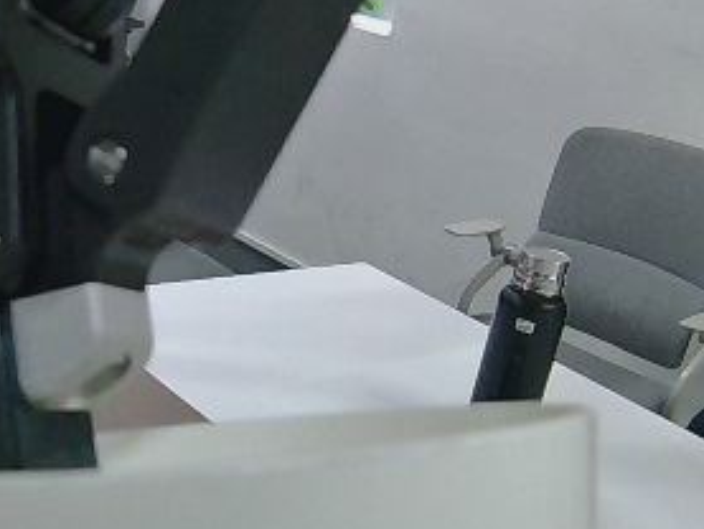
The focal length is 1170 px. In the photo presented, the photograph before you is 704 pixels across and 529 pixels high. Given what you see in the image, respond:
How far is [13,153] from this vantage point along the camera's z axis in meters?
0.158

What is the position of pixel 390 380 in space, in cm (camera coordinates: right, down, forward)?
(4.4, 13.8, 141.9)

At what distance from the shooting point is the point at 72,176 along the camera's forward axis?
0.156 m

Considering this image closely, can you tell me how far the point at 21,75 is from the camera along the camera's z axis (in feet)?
0.524

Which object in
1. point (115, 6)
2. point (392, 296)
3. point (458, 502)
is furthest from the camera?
point (392, 296)

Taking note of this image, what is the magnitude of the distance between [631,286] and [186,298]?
4.152 feet

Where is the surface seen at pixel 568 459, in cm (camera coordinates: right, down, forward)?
(2.8, 2.6, 16.1)

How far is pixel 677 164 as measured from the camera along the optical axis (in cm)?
253.8

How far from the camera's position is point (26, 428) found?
6.30 inches

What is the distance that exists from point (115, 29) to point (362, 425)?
0.241 ft

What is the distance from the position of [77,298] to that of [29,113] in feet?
0.090

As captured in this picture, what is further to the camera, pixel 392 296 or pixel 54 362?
pixel 392 296

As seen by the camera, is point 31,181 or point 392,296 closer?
point 31,181

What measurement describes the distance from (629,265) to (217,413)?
1.507 meters

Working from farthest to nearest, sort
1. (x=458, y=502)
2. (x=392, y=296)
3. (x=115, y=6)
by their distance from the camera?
(x=392, y=296) > (x=115, y=6) > (x=458, y=502)

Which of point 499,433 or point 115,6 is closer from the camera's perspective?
point 499,433

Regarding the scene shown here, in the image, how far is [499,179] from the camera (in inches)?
123.10

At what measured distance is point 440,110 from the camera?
325.1cm

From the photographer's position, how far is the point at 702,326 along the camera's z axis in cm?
230.2

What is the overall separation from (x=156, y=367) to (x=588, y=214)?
1.526 meters

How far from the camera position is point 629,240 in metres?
2.582

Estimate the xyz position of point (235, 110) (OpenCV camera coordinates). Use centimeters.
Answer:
(-1.6, -2.0, 15.6)
